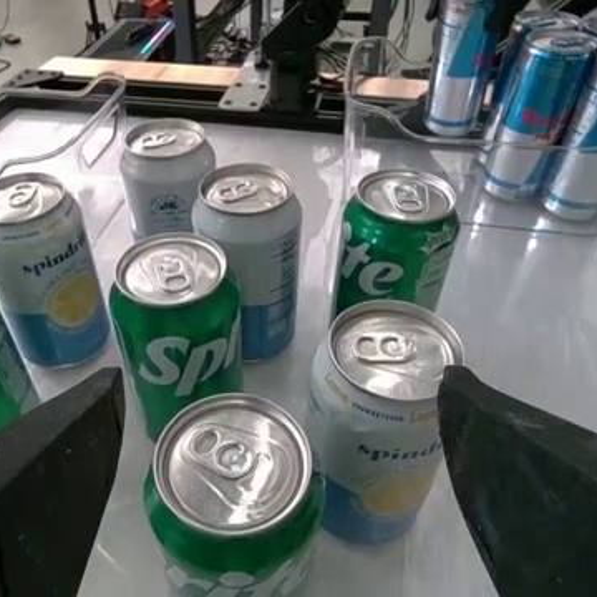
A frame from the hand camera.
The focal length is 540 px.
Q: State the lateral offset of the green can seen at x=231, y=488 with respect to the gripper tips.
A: 1.1 cm to the left
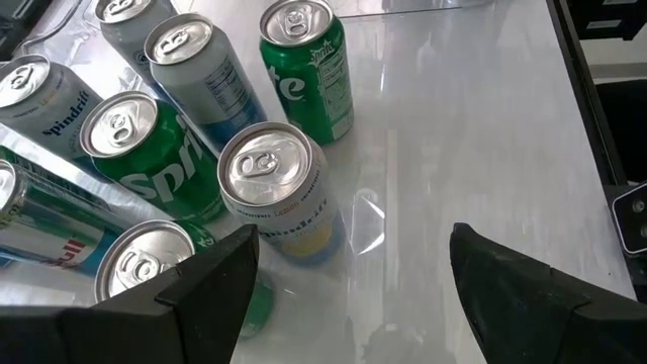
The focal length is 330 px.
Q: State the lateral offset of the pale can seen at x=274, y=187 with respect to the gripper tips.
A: 3.8 cm to the left
